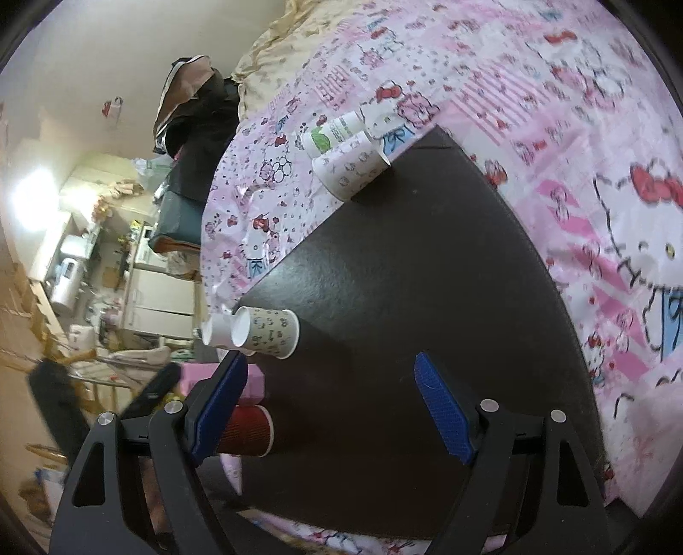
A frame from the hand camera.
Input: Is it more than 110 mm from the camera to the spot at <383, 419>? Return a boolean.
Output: True
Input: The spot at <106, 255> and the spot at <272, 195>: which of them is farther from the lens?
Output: The spot at <106, 255>.
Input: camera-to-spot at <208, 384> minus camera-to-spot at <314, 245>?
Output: -274 mm.
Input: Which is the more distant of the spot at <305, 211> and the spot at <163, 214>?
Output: The spot at <163, 214>.
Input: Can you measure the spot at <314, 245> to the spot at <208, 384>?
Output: 290 mm.
